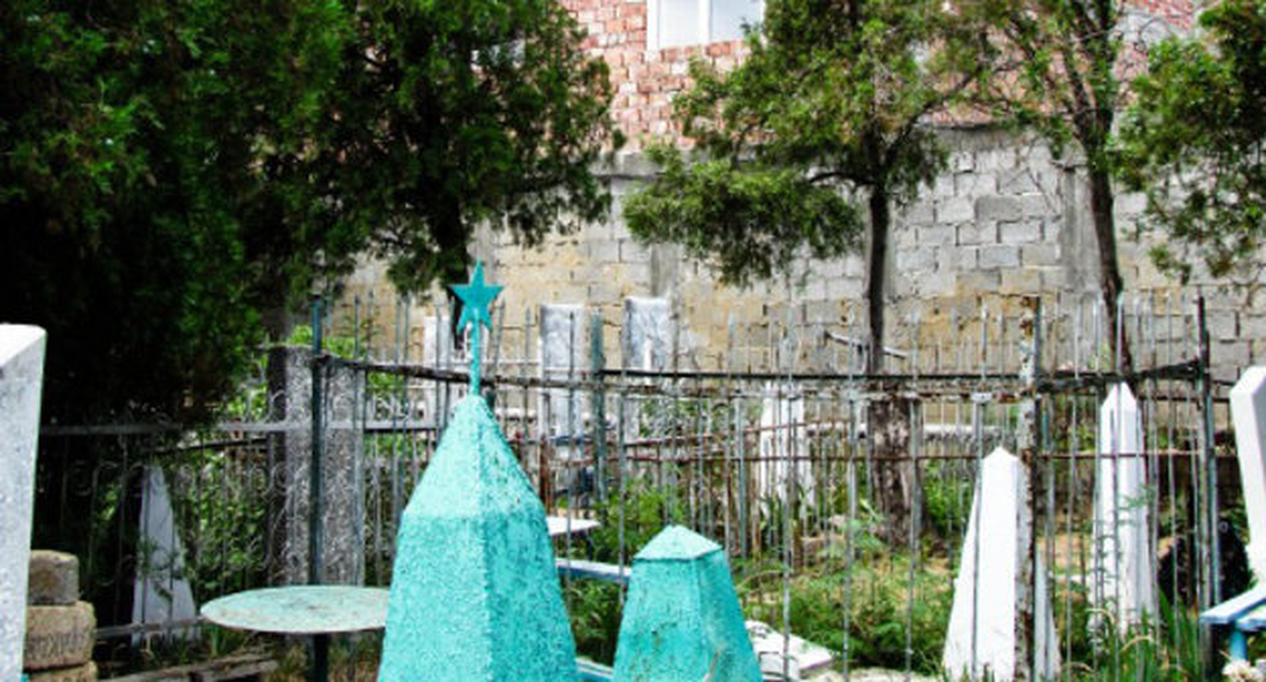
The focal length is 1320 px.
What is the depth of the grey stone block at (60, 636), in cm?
471.5
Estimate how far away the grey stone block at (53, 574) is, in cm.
473.4
